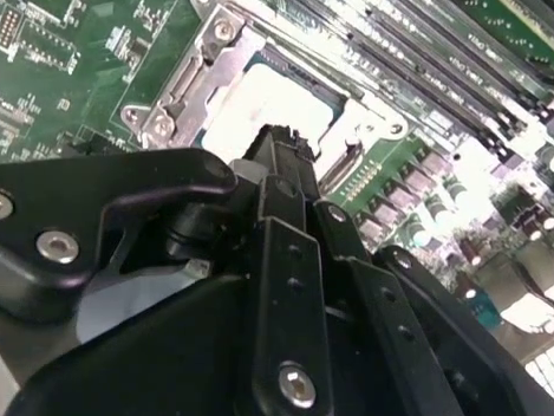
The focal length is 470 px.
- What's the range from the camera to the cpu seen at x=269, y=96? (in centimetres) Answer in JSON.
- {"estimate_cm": 17.8}
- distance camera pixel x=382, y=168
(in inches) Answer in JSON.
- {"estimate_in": 8.2}
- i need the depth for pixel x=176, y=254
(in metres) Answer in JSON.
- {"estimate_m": 0.106}
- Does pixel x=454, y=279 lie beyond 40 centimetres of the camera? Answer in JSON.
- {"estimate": false}
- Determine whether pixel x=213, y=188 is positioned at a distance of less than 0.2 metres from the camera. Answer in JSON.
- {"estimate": true}
